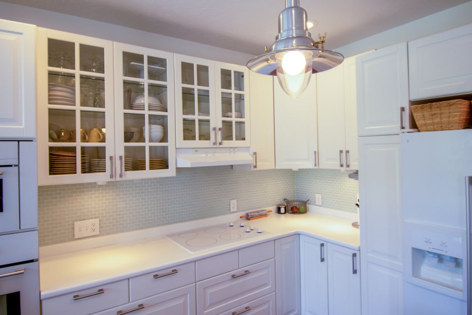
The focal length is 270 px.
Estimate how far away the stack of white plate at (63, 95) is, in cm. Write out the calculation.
Edge pixels: (48, 94), (75, 94)
Actual size: about 16.7 cm
Apparent size = 75 - 48 = 27 px
Distance = focal length * actual size / apparent size = 270 * 16.7 / 27 = 167.0 cm
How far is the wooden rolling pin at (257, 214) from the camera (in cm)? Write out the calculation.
Edge pixels: (239, 217), (272, 210)
Actual size: about 34.7 cm
Apparent size = sqrt((272 - 239)^2 + (217 - 210)^2) = 34 px
Distance = focal length * actual size / apparent size = 270 * 34.7 / 34 = 275.6 cm
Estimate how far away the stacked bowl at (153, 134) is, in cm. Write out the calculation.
Edge pixels: (142, 133), (163, 133)
Actual size: about 15.5 cm
Apparent size = 163 - 142 = 21 px
Distance = focal length * actual size / apparent size = 270 * 15.5 / 21 = 199.3 cm
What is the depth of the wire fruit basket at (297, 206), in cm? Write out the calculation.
Edge pixels: (283, 199), (308, 200)
Actual size: about 28.1 cm
Apparent size = sqrt((308 - 283)^2 + (200 - 199)^2) = 25 px
Distance = focal length * actual size / apparent size = 270 * 28.1 / 25 = 303.5 cm
